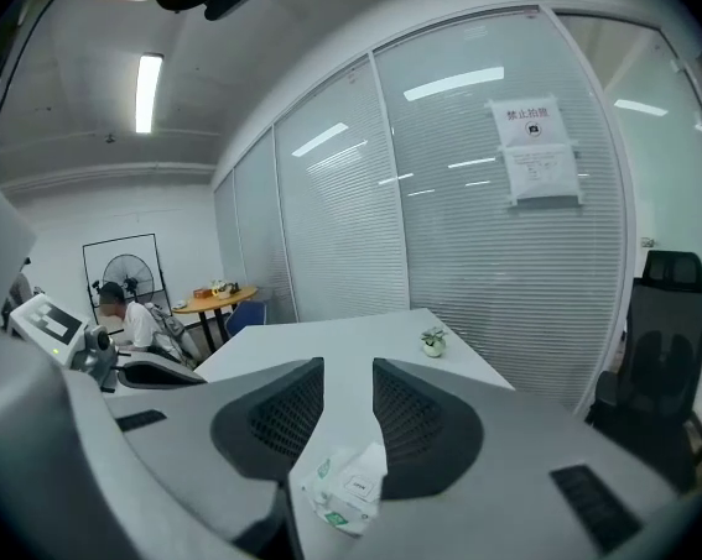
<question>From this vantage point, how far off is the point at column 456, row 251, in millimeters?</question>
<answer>The depth is 841 mm.</answer>
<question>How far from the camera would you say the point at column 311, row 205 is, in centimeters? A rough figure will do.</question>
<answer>About 137 cm.</answer>
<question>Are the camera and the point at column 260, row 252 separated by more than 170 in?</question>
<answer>No</answer>
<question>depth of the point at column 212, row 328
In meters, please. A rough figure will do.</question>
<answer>It's roughly 2.88 m from the lens.</answer>
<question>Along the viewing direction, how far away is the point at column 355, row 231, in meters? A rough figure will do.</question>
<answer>1.17 m or so.</answer>
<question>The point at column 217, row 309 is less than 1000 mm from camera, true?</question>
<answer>No</answer>
